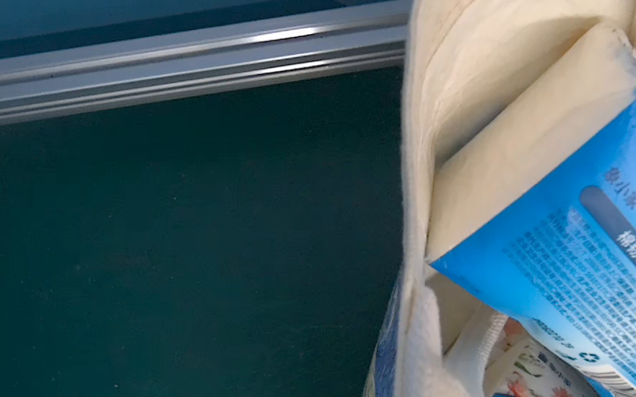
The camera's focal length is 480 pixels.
<question>The spot at pixel [276, 203] or the spot at pixel [564, 63], which one's closer? Reply in plain English.</question>
<answer>Of the spot at pixel [564, 63] and the spot at pixel [276, 203], nearest the camera position is the spot at pixel [564, 63].</answer>
<question>The spot at pixel [191, 130] is how far from the camera? Reply in plain English.</question>
<answer>In camera coordinates, the spot at pixel [191, 130] has a depth of 427 millimetres.</answer>
<question>Does the spot at pixel [619, 208] or the spot at pixel [273, 240] sit farther from the camera? Reply in plain English.</question>
<answer>Depth comparison of the spot at pixel [619, 208] and the spot at pixel [273, 240]: the farther is the spot at pixel [273, 240].</answer>
<question>Checking: how far is the spot at pixel [259, 140] from my camera right now? Reply in plain English.</question>
<answer>The spot at pixel [259, 140] appears at a camera distance of 415 millimetres.</answer>
<question>If I'm looking through this camera, how far away is the spot at pixel [326, 41]? Reply in plain English.</question>
<answer>The camera sees the spot at pixel [326, 41] at a depth of 373 millimetres.</answer>
<question>Please estimate how far the spot at pixel [191, 130] lies from the spot at pixel [564, 63]. Reply in plain English.</question>
<answer>In the real scene, the spot at pixel [191, 130] and the spot at pixel [564, 63] are separated by 334 millimetres, point to point.</answer>
